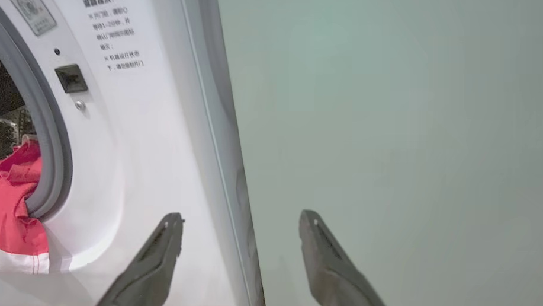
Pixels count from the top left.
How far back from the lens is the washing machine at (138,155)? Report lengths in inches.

9.6 inches

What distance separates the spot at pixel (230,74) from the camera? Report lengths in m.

0.208 meters

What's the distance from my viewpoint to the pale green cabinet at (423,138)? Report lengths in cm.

22.5 centimeters

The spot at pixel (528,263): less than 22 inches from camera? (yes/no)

yes

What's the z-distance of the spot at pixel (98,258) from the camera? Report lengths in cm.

33.2 centimeters

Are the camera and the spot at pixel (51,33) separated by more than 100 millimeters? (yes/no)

yes

